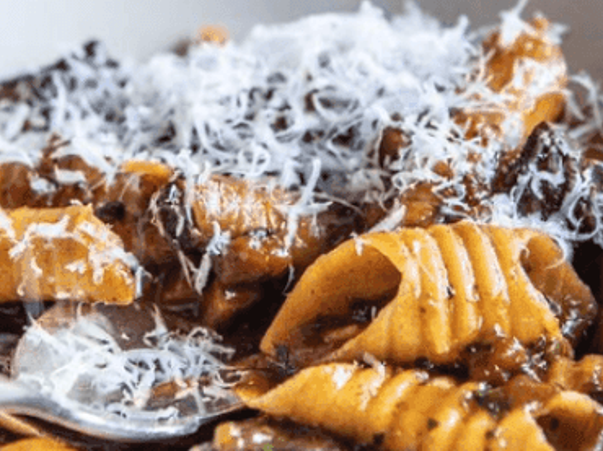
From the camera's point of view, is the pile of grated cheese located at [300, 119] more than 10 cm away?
yes
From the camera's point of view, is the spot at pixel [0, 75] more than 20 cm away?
yes
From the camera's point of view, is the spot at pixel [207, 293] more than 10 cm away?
yes
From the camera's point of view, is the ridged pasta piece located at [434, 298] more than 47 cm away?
no
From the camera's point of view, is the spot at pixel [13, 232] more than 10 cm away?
yes
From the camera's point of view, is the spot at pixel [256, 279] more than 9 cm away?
yes
